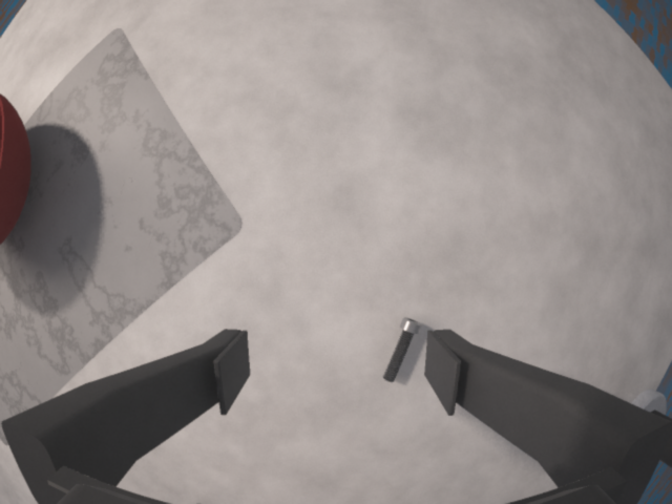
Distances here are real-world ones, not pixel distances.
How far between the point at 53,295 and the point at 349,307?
0.946 ft

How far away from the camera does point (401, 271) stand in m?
0.24

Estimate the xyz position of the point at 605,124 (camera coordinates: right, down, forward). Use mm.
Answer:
(277, -131, 242)

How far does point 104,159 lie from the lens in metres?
0.24

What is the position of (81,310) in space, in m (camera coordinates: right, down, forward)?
(-0.236, 0.054, 0.239)

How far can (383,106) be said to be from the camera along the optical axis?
23.9cm

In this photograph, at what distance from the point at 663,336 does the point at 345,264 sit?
401 millimetres

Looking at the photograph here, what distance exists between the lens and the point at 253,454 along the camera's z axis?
0.24 m

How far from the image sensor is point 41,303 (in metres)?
0.24

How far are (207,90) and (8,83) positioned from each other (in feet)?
1.06

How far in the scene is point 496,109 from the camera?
0.24 metres

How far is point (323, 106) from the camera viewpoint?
23.8 centimetres

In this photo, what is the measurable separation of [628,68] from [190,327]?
546mm

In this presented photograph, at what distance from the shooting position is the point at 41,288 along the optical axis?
0.24 m

